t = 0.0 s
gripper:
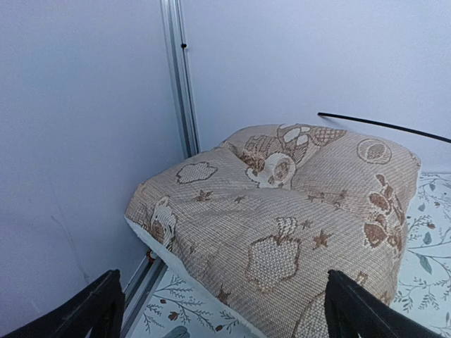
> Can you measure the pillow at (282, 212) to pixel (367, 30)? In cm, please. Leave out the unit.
39.7
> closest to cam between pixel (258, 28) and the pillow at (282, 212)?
pillow at (282, 212)
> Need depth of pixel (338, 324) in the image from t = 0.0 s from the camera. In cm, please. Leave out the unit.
7.8
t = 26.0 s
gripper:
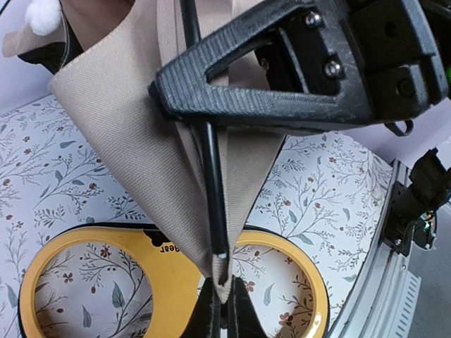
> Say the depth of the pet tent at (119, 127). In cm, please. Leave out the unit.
8.5
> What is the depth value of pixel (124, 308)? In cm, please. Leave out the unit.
21.6
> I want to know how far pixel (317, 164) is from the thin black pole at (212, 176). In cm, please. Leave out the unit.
41.7
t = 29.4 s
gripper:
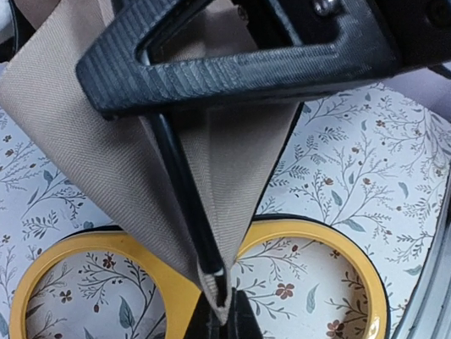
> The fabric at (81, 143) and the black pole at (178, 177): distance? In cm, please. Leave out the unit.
3.7
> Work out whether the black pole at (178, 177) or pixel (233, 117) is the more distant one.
pixel (233, 117)
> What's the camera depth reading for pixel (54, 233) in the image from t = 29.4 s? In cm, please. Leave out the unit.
28.2
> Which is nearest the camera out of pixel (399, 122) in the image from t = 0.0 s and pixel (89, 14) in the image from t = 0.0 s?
pixel (89, 14) in the image from t = 0.0 s
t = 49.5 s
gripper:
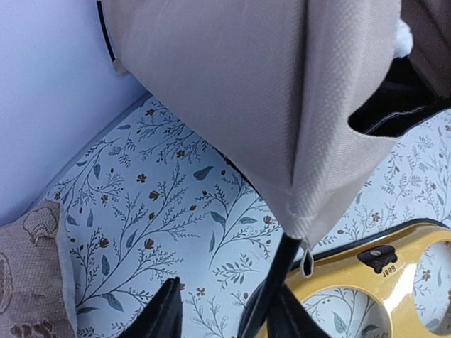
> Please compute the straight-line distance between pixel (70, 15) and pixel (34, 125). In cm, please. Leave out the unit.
18.9
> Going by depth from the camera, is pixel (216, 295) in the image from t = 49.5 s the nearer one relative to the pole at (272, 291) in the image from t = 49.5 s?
No.
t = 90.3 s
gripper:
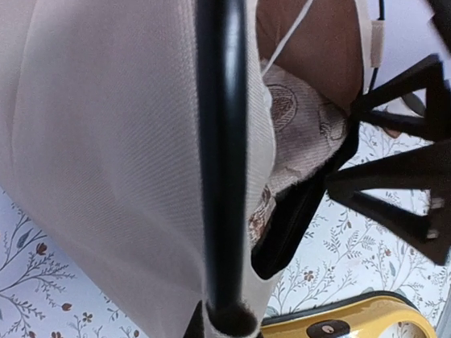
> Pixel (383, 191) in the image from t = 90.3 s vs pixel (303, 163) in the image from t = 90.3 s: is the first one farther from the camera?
Yes.
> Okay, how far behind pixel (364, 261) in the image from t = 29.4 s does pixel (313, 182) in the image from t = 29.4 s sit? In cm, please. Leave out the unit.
11.1
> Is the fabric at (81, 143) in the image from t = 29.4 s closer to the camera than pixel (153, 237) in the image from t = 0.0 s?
Yes.
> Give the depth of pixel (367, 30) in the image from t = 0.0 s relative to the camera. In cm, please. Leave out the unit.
35.2
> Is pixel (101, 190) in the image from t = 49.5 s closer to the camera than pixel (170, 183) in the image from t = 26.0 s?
No.
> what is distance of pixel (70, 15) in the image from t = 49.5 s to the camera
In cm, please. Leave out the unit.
27.1
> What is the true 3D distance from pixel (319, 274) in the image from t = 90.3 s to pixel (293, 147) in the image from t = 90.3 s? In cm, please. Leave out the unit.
16.3
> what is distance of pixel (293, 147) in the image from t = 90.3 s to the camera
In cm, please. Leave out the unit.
28.7
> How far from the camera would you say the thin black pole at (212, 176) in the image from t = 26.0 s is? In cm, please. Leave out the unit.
7.9
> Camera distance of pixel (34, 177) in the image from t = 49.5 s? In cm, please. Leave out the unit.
35.9
